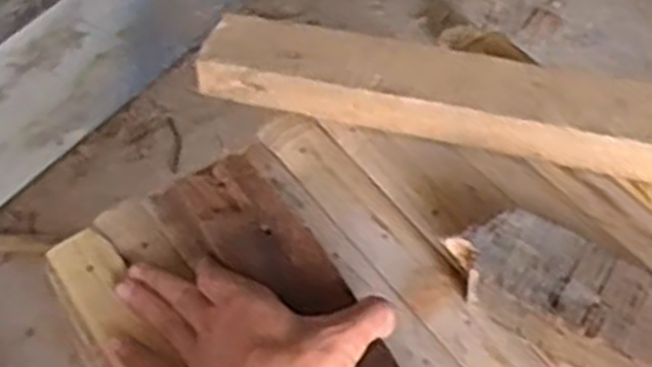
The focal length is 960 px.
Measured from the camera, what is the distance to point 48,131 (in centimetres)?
120.4

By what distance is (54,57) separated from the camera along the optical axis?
1276mm

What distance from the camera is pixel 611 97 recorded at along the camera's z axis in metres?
0.631

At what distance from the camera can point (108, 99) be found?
4.060 feet

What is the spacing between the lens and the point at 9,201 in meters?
1.128

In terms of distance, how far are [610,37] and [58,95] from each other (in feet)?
2.471

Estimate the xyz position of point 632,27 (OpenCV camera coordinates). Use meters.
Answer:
(0.429, -0.219, 1.328)

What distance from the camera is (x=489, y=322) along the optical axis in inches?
22.72

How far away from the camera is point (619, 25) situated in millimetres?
1333

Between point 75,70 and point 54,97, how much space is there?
2.10 inches

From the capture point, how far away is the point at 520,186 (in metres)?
0.629

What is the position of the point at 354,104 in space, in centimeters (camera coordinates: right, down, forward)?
(2.0, -5.5, 66.3)

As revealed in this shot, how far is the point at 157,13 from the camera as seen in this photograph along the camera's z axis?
1331mm

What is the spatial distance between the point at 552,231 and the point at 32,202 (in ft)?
2.448

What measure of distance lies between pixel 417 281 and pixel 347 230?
0.059 metres

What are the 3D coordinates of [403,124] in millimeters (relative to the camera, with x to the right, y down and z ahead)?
(53, -41, 659)
